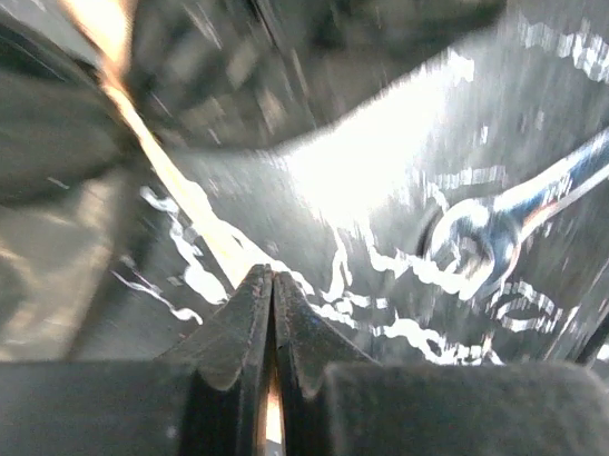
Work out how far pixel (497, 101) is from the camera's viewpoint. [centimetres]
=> About 24.0cm
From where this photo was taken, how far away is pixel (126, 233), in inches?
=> About 8.5in
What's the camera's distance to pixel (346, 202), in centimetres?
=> About 23.5cm
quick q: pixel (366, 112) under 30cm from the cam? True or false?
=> True
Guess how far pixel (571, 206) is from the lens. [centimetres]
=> About 25.8cm
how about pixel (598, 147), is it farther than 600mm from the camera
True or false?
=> False
